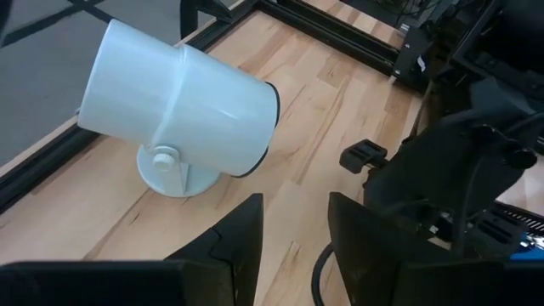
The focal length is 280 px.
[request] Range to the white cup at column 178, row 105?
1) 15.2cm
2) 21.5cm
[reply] 2
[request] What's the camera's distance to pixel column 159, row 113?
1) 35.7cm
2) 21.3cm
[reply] 2
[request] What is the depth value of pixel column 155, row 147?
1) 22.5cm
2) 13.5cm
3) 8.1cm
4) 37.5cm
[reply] 1
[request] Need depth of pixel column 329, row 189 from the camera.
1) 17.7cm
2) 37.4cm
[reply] 2
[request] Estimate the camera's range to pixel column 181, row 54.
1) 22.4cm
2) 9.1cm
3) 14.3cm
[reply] 1
